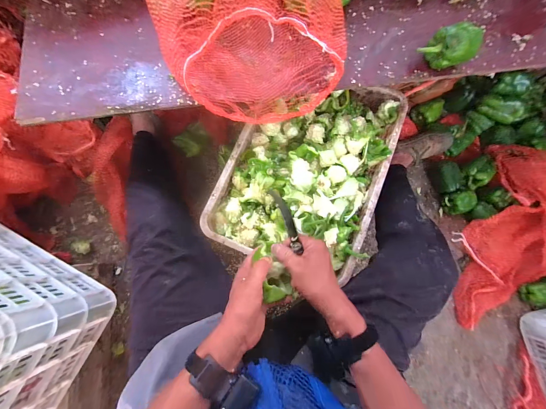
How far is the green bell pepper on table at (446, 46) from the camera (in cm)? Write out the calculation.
Opposite edges: (418, 52), (484, 31)
Real size ≈ 15.0 cm
Size in the image = √((484 - 418)² + (52 - 31)²) = 69 px
Focal length ≈ 240 px
Distance = focal length × real size / size in the image = 240 × 15.0 / 69 = 52.2 cm
